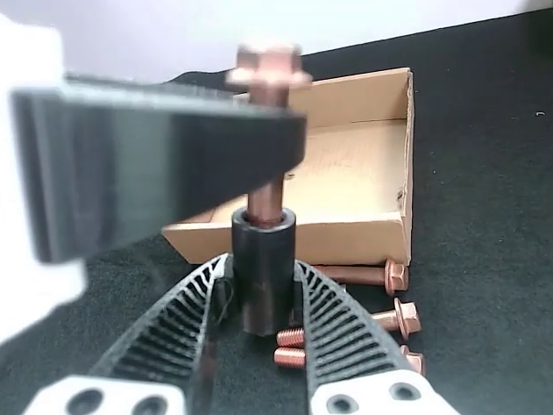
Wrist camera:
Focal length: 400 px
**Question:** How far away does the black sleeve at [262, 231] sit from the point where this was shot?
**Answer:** Roughly 0.107 meters from the viewpoint.

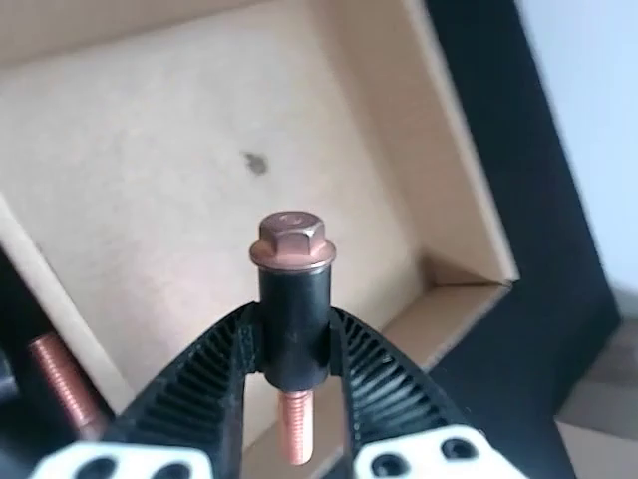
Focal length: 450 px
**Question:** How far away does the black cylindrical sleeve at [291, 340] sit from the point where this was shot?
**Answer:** Roughly 0.115 meters from the viewpoint.

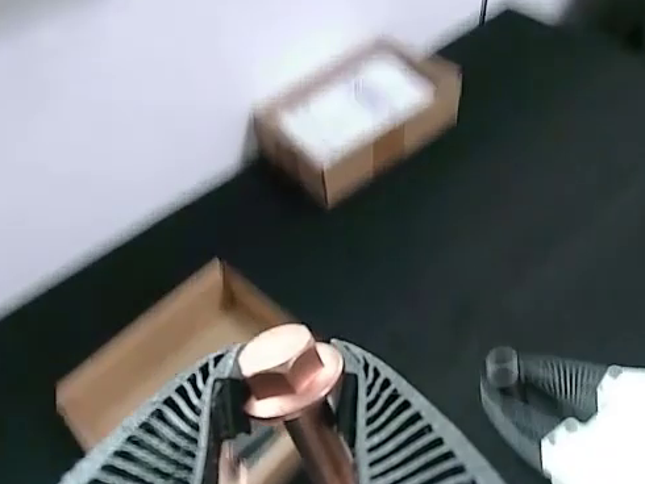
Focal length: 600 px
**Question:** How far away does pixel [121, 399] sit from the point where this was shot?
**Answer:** Roughly 0.440 meters from the viewpoint.

